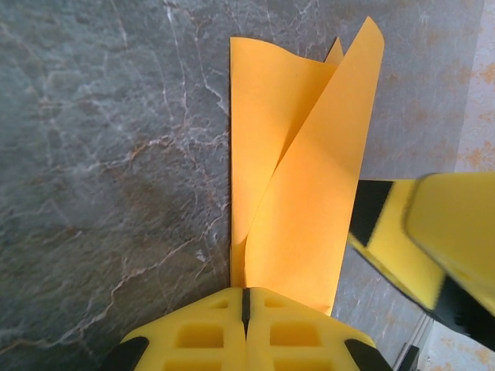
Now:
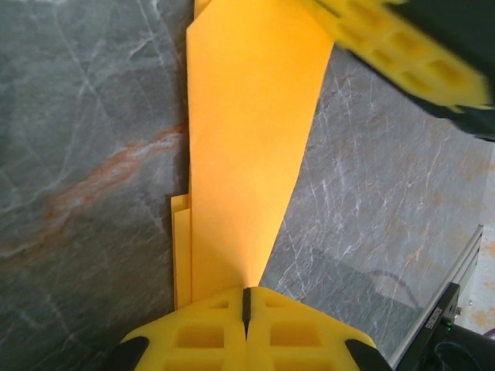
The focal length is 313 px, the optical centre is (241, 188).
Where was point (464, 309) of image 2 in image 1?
[423, 365]
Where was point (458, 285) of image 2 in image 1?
[417, 348]
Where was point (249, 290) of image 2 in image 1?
on the gripper
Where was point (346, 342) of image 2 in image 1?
on the gripper
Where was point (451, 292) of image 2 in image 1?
[413, 355]
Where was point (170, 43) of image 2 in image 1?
[221, 257]
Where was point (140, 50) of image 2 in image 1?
[202, 270]
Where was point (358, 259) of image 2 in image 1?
hidden
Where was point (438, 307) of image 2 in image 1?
out of view
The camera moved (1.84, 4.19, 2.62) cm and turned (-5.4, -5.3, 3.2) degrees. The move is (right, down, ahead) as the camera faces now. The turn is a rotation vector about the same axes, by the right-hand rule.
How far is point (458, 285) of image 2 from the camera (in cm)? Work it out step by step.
Same point in image 1: (417, 348)
Lens distortion: small
With the camera's turn undone = (417, 348) rotated by (5.4, 5.3, -3.2) degrees = (457, 310)
Parallax in y = 310 - 285 = 25 px
Pixels from centre = 310 - 188 = 122 px
Depth = (focal length * move down - pixels from centre * move ahead) / parallax = (313 * 4.19 - 122 * 2.62) / 25 = (1311.47 - 319.64) / 25 = 991.83 / 25 = 39.7 cm
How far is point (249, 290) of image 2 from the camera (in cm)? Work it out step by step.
Same point in image 1: it moves with the camera, so can't triangulate
Depth by eye ≈ 8.7 cm
